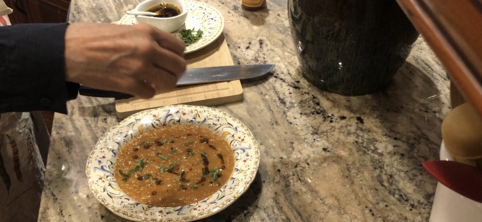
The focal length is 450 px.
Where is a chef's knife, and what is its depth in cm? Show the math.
Location: (196, 78)
Endpoints: (80, 94), (274, 66)
Apparent size = sqrt((274 - 80)^2 + (94 - 66)^2) = 196 px
Real size: about 31.0 cm
Depth = focal length * real size / apparent size = 450 * 31.0 / 196 = 71.2 cm
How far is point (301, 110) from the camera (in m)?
0.680
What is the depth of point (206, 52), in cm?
79.5
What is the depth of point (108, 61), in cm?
43.5
